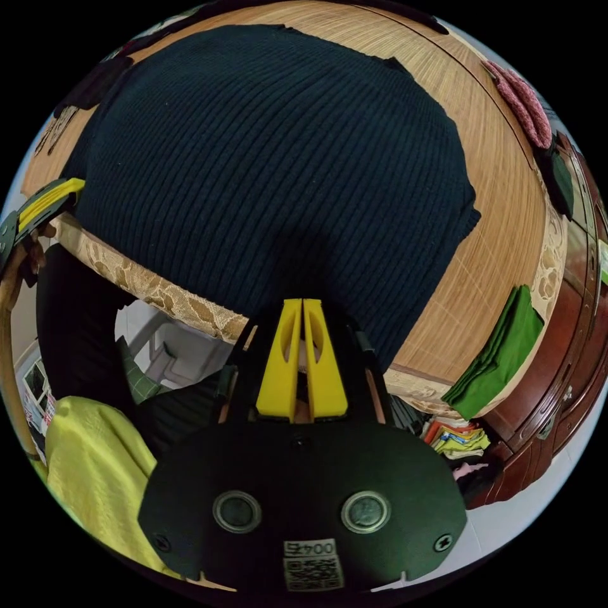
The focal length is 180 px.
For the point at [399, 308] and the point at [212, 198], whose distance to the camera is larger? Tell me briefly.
I'd go with the point at [399, 308].
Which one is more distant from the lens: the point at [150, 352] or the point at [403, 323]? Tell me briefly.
The point at [150, 352] is farther.
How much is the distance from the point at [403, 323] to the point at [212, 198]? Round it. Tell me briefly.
Around 22cm.
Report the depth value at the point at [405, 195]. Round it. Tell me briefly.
I'd estimate 14cm.
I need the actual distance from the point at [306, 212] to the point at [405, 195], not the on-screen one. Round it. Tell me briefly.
~10cm
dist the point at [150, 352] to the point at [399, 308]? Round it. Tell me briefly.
Just about 97cm.
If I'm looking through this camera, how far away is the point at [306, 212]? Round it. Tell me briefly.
Somewhere near 13cm.
